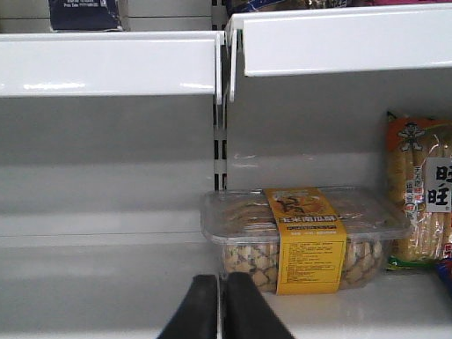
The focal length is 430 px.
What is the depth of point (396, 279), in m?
0.550
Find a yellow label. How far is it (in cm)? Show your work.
Pixel: (310, 226)
Edge pixels: (280, 243), (346, 234)
Span in the image = √((346 - 280)² + (243 - 234)²) = 67 px
Physical span ≈ 7.1 cm
Depth = focal length × physical span / span in the image = 430 × 7.1 / 67 = 45.6 cm
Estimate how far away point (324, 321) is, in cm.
47.5
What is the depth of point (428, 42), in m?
0.217
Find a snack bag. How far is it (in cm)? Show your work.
Pixel: (432, 172)
Edge pixels: (435, 261), (438, 120)
Span in the image = √((438 - 435)² + (261 - 120)²) = 141 px
Physical span ≈ 18.1 cm
Depth = focal length × physical span / span in the image = 430 × 18.1 / 141 = 55.2 cm
